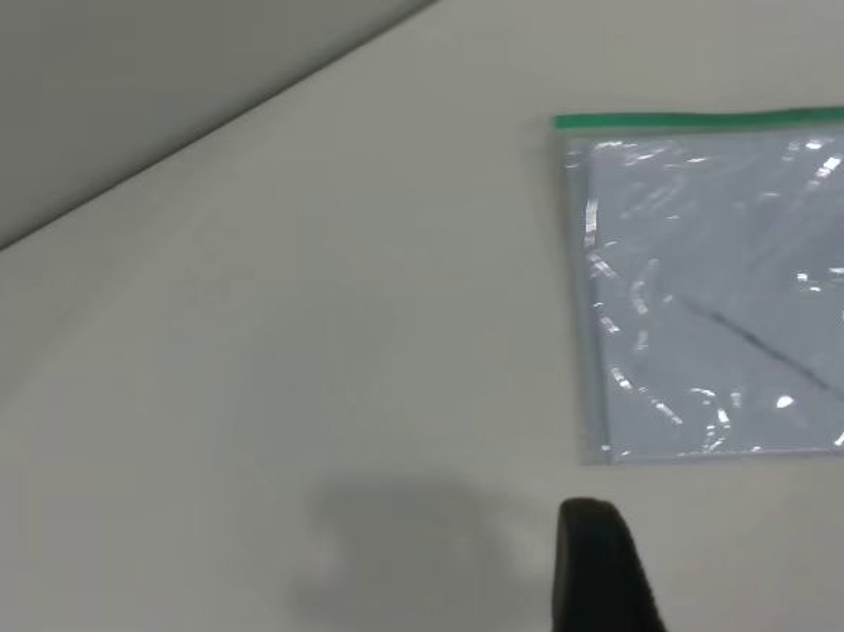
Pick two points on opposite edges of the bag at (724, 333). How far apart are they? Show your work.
Actual size ≈ 23.7 cm
Edges: (717, 114), (728, 456)
Apparent size = √((728 − 717)² + (456 − 114)²) = 342 px
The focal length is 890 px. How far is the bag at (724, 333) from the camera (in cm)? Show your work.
Distance = focal length × actual size ÷ apparent size = 890 × 23.7 ÷ 342 = 61.7 cm
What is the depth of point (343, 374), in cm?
60.3
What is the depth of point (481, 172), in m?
0.622
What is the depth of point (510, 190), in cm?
62.0
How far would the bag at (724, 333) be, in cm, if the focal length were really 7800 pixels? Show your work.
Distance = focal length × actual size ÷ apparent size = 7800 × 23.7 ÷ 342 = 540.5 cm
